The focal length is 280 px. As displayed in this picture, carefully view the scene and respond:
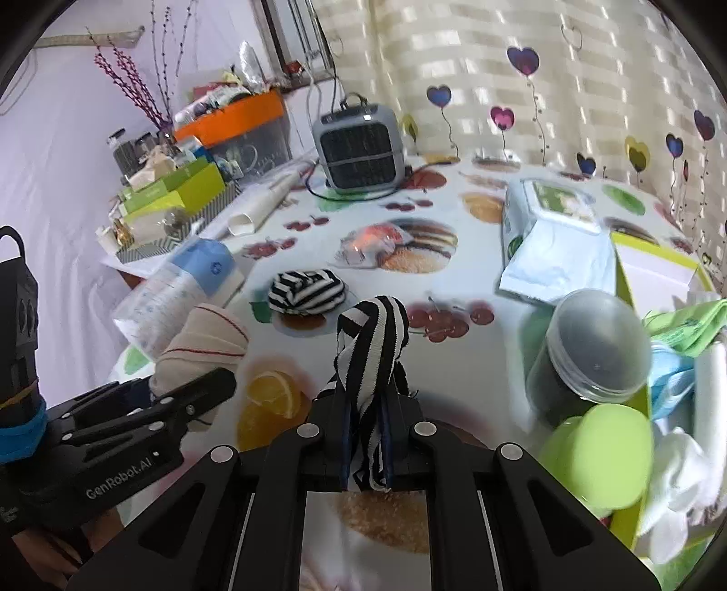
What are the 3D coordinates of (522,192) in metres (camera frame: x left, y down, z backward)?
(-0.148, -0.103, -0.211)

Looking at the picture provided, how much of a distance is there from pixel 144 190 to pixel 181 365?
57.1cm

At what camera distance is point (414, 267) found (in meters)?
0.259

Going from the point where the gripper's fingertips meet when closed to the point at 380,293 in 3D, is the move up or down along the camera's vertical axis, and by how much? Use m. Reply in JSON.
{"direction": "up", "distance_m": 0.047}

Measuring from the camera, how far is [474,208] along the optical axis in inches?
12.40

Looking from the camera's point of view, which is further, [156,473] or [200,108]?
[200,108]

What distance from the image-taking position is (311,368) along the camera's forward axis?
206 millimetres

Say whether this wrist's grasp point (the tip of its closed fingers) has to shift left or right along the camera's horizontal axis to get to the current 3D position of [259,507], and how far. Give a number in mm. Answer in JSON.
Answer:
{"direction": "left", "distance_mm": 23}

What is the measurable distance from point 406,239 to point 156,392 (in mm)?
254

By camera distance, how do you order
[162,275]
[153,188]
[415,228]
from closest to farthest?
1. [162,275]
2. [415,228]
3. [153,188]

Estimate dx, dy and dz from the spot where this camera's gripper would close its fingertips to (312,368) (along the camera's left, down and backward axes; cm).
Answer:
(3.8, 1.1, -7.6)

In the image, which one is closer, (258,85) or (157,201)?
(157,201)

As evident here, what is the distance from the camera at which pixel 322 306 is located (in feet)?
0.768

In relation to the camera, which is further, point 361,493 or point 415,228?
point 415,228

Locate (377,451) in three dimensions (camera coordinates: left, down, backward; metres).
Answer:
(-0.006, 0.052, -0.090)

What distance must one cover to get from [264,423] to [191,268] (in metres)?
0.166

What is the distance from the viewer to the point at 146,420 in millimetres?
87

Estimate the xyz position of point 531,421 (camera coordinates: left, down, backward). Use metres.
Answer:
(-0.106, 0.073, -0.140)

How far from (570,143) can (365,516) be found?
63.9cm

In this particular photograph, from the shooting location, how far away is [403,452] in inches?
2.75

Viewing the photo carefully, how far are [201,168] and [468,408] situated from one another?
2.180 ft

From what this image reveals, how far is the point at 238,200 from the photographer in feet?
1.805

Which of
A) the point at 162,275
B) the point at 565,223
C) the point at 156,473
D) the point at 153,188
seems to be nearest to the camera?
the point at 156,473

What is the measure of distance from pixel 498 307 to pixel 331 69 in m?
0.640

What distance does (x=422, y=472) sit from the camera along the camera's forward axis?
64 millimetres

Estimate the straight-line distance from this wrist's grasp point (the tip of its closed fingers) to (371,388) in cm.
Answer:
3.4

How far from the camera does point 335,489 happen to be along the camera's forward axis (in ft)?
0.213
